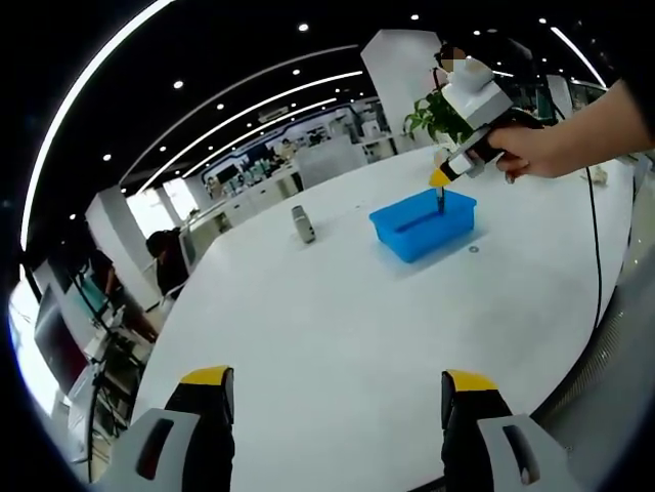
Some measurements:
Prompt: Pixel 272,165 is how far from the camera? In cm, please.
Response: 461.8 cm from the camera.

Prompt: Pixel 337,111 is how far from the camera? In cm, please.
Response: 439.2 cm from the camera.

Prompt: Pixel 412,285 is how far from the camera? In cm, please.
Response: 28.8 cm from the camera.

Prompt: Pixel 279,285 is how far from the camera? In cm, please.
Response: 41.4 cm from the camera.

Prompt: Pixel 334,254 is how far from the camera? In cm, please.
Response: 43.1 cm from the camera.

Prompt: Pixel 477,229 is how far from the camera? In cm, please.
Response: 32.7 cm from the camera.

